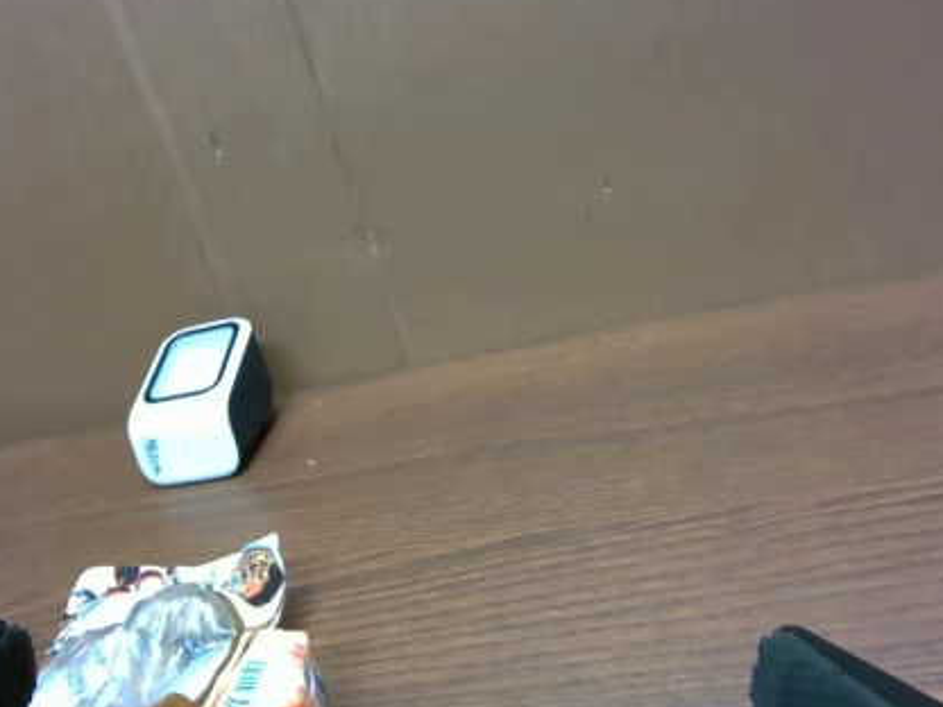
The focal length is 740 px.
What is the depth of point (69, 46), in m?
0.59
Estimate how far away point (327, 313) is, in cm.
65.8
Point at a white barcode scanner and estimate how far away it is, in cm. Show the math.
Position in the image: (198, 424)
Opposite edges: (129, 417), (269, 389)
Size in pixels = sqrt((269 - 129)^2 + (417 - 389)^2) = 143 px
Real size: about 11.5 cm
Distance = focal length * real size / size in pixels = 740 * 11.5 / 143 = 59.5 cm
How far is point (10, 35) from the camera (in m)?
0.59
